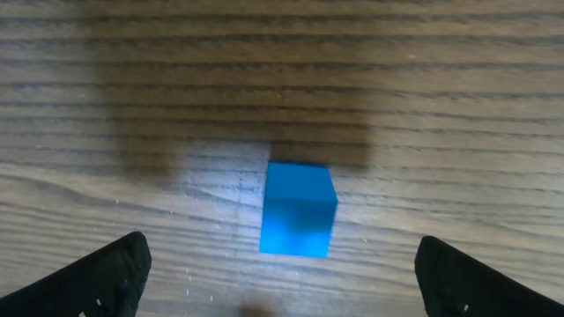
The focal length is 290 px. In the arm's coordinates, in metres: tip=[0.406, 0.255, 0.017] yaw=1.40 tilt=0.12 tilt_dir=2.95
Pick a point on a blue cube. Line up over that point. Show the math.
Blue cube: at (298, 210)
Where the gripper would land: (281, 239)
Error right in the image ≈ 0.005 m
Error up in the image ≈ 0.012 m
Image right, in the arm's axes = (cos(yaw), sin(yaw)) = (cos(1.40), sin(1.40)) = (0.170, 0.985)
Image up, in the arm's axes = (-sin(yaw), cos(yaw)) = (-0.985, 0.170)
Move = error right × image right + error up × image up = 0.005 × (0.170, 0.985) + 0.012 × (-0.985, 0.170) = (-0.011, 0.007) m
Target = tip + move = (0.406, 0.255) + (-0.011, 0.007) = (0.395, 0.262) m
Distance to move = √((-0.011)² + 0.007²) = 0.013 m
Lined up before the move (within 0.02 m)? 0.013 < 0.02, so yes
